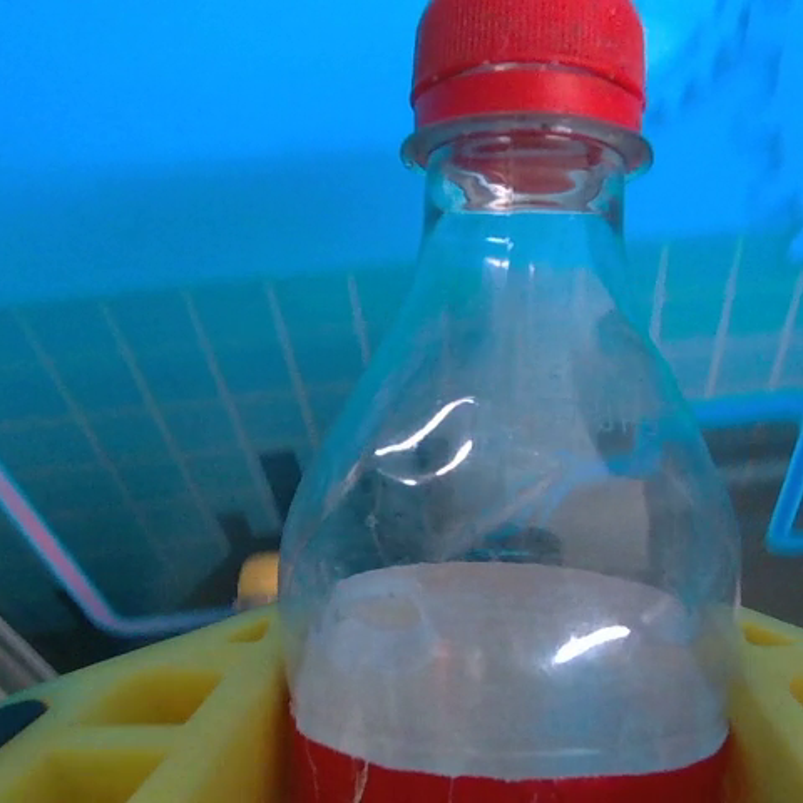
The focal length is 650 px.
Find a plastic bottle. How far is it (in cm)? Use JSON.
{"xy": [507, 567], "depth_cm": 6.3}
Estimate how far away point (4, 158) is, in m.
0.251
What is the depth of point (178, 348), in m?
0.314
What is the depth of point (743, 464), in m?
0.416
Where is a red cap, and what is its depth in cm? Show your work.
Position in the image: (489, 57)
Endpoints: (415, 65), (643, 65)
Size in pixels = 643 − 415 = 228 px
True size ≈ 2.7 cm
Depth = focal length × true size / size in pixels = 650 × 2.7 / 228 = 7.7 cm
